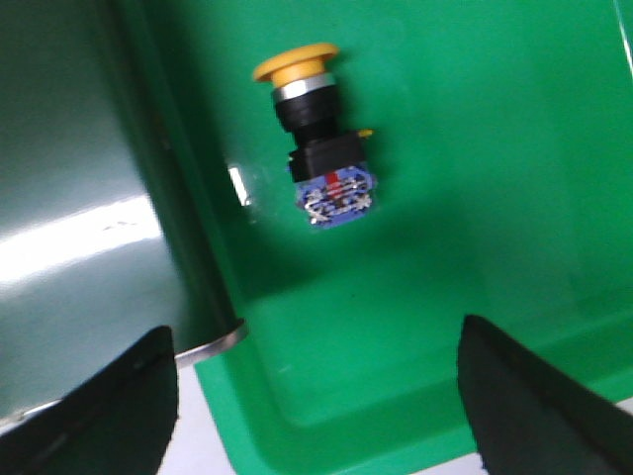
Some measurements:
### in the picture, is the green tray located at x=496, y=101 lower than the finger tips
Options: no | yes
no

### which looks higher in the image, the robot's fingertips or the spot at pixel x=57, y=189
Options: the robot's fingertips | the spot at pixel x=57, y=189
the spot at pixel x=57, y=189

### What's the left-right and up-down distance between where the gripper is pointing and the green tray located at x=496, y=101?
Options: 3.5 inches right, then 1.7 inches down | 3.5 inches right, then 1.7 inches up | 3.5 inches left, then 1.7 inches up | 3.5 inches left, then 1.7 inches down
3.5 inches right, then 1.7 inches up

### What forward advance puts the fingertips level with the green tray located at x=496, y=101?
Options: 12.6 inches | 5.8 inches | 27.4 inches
5.8 inches

